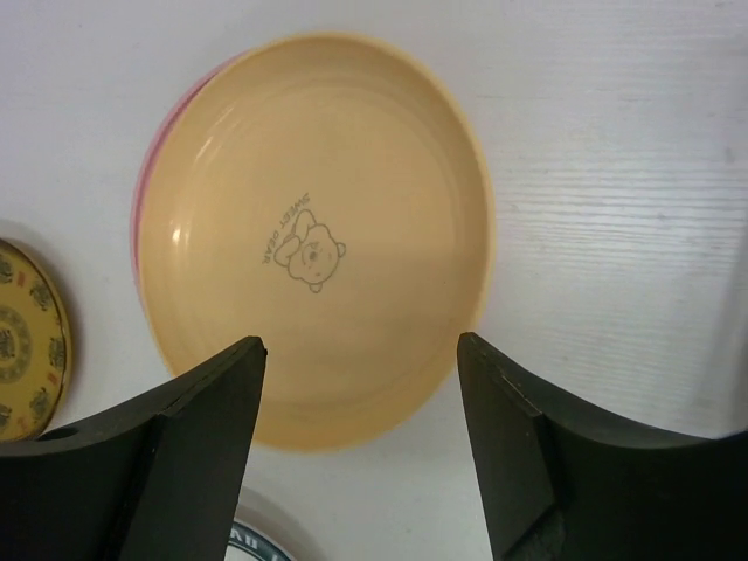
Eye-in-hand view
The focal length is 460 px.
L/R offset to the yellow-tan plate at (x=318, y=219) from the tips, in cm?
left 2.5 cm
how far in front of the tool tip is the yellow-tan plate at (x=318, y=219), along the approach
(in cm)
10.6 cm
